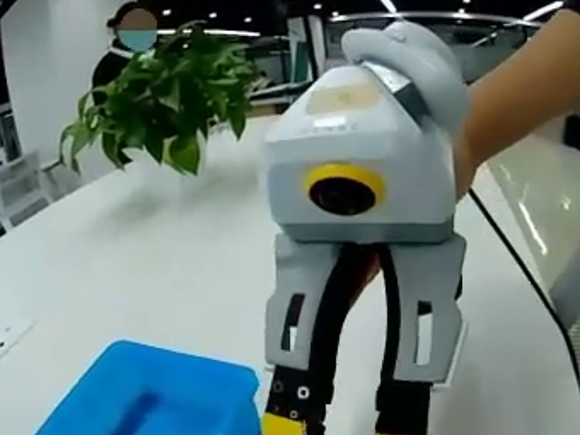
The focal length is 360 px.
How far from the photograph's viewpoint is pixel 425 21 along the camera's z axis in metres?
5.064

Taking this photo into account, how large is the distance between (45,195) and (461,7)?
6.302 m

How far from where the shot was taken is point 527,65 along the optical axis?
18.8cm

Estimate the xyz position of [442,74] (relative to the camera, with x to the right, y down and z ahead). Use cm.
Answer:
(5.1, -5.2, 11.0)

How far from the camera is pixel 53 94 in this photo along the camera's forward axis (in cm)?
256.1

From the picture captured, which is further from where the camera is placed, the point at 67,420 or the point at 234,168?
the point at 234,168

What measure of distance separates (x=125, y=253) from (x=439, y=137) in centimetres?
49.5

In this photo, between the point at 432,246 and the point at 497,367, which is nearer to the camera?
the point at 432,246

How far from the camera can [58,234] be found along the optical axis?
0.667m

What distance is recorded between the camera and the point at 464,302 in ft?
0.980

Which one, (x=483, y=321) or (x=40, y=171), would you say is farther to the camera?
(x=40, y=171)

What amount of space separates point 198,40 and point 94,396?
2.101 ft

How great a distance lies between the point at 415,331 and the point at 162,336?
0.258 m

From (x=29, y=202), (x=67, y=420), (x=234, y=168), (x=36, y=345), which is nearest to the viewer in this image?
(x=67, y=420)

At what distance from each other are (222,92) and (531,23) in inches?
264.88

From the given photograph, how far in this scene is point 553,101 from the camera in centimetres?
18.7

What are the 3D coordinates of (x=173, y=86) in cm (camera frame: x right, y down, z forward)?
(-19.3, -22.6, 55.5)

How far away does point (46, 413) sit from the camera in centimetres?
22.6

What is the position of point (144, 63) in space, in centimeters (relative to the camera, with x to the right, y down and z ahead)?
(-28.6, -31.5, 63.0)

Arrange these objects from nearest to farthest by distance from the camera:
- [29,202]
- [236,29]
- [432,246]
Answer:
1. [432,246]
2. [29,202]
3. [236,29]

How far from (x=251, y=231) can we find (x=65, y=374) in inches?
12.24

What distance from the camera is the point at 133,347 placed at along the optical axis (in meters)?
0.226

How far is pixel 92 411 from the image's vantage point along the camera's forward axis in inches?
7.63
